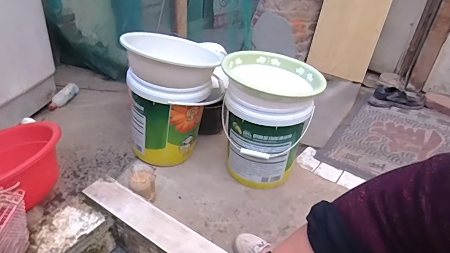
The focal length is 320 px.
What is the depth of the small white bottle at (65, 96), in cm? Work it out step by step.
Endpoints: (49, 108), (77, 85)
True span: about 18.6 cm
Apparent span = sqrt((77 - 49)^2 + (108 - 85)^2) = 36 px
Distance from the camera = focal length * true span / apparent span = 320 * 18.6 / 36 = 165.3 cm
